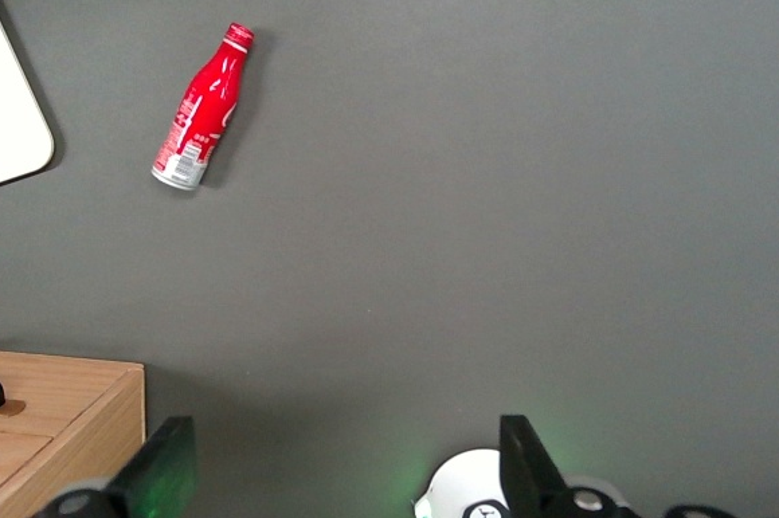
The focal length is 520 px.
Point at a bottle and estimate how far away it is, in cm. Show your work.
Position in the image: (208, 105)
Edges: (170, 184), (244, 27)
Size in pixels = √((244 − 170)² + (184 − 27)²) = 174 px
True size ≈ 19.2 cm
Distance = focal length × true size ÷ size in pixels = 520 × 19.2 ÷ 174 = 57.4 cm
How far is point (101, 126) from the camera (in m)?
0.603
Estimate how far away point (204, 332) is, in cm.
66.2
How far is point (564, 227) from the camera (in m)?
0.639
